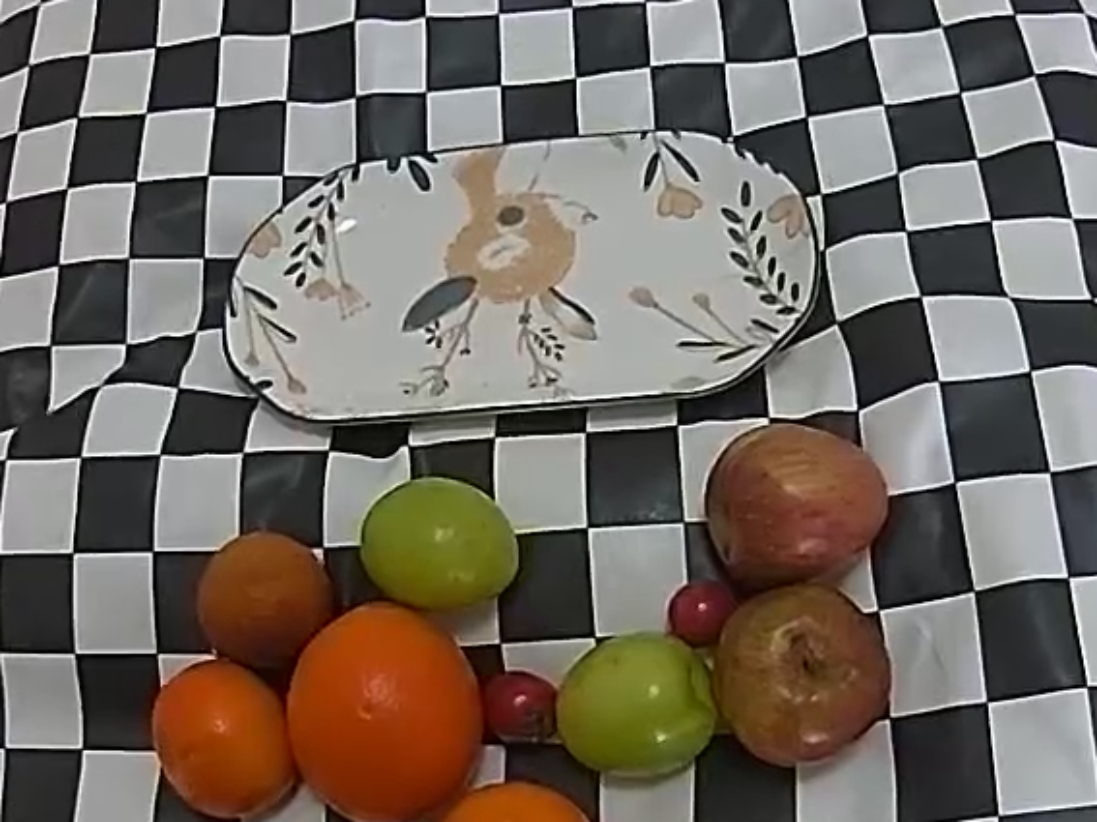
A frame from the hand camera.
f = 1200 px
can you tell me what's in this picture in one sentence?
a white plate with a bird and flower design sits on a black and white checkered cloth, with red, green and orange fruits in front of it.

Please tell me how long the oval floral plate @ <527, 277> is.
Tip to tip, the oval floral plate @ <527, 277> measures about 11.2 in.

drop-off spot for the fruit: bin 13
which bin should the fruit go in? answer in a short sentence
the fruit should go in bin 13.

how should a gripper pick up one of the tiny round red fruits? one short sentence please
close on it gently from both sides so it doesn't get squashed or roll away.

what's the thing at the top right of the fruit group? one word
apple

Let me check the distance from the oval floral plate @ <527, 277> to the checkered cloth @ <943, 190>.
In the real scene, the oval floral plate @ <527, 277> and the checkered cloth @ <943, 190> are separated by 7.9 in, point to point.

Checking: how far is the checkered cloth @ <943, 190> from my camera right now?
The depth at the checkered cloth @ <943, 190> is 21.0 in.

